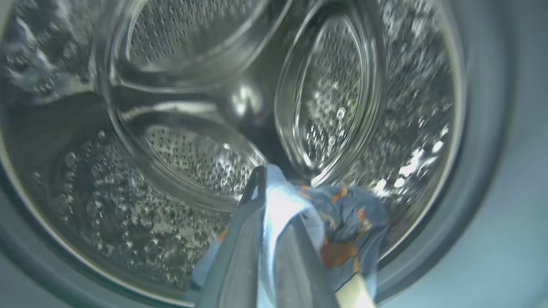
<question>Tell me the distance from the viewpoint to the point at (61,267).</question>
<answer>It's roughly 0.157 m from the lens.</answer>
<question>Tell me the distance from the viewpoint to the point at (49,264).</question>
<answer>It's roughly 0.150 m from the lens.</answer>
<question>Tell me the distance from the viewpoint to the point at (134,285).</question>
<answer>It's roughly 0.201 m from the lens.</answer>
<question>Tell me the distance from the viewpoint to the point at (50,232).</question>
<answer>It's roughly 0.164 m from the lens.</answer>
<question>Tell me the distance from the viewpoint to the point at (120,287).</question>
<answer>It's roughly 0.190 m from the lens.</answer>
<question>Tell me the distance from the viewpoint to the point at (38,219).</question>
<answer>It's roughly 0.161 m from the lens.</answer>
